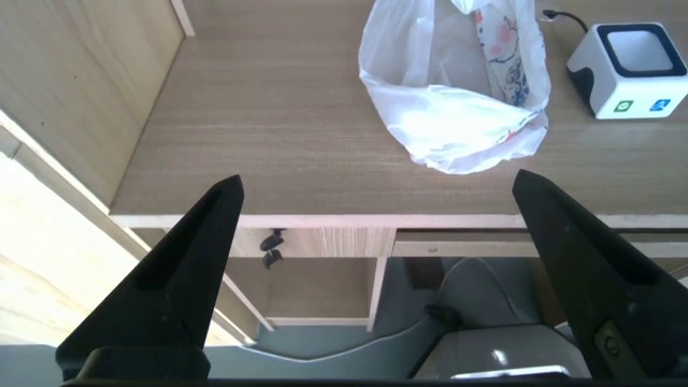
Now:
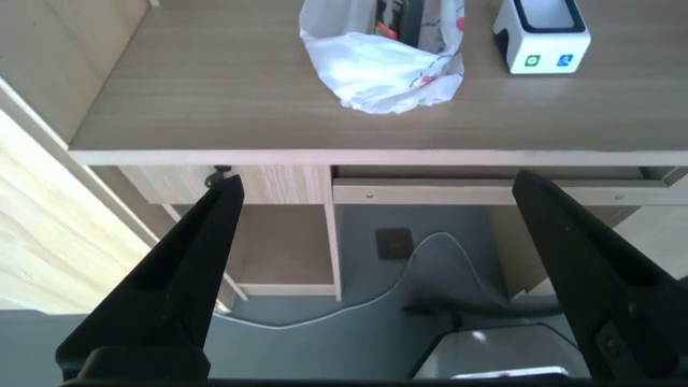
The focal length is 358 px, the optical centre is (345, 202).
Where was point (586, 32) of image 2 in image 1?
[687, 75]
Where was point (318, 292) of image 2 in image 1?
[348, 323]
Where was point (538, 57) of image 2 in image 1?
[630, 102]
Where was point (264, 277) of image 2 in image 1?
[293, 309]
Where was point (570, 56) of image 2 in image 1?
[666, 101]
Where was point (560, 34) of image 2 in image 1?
[659, 78]
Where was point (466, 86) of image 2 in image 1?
[548, 136]
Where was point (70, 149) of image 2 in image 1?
[111, 213]
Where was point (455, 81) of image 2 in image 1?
[539, 134]
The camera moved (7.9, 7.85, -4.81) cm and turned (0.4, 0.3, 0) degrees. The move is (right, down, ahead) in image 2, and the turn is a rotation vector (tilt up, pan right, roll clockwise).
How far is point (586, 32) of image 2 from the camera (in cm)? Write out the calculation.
In image 1: (687, 75)
Lens distortion: small
Without the rotation = (687, 75) rotated by (-0.4, -0.3, 0) degrees = (683, 78)
Disparity in x = 683 − 586 = 97 px
Pixels from centre = 683 − 345 = 338 px
Depth = (focal length × move right − pixels from centre × move ahead) ÷ disparity = (358 × 7.9 − 338 × (-4.81)) ÷ 97 = (2828.2 − (-1625.78)) ÷ 97 = 4453.98 ÷ 97 = 45.9 cm
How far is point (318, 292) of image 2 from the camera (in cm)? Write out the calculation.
In image 1: (348, 323)
Lens distortion: small
Without the rotation = (348, 323) rotated by (-0.4, -0.3, 0) degrees = (346, 326)
Disparity in y = 326 − 292 = 34 px
Pixels from centre = 326 − 202 = 124 px
Depth = (focal length × move down − pixels from centre × move ahead) ÷ disparity = (358 × 7.85 − 124 × (-4.81)) ÷ 34 = (2810.3 − (-596.44)) ÷ 34 = 3406.74 ÷ 34 = 100.2 cm
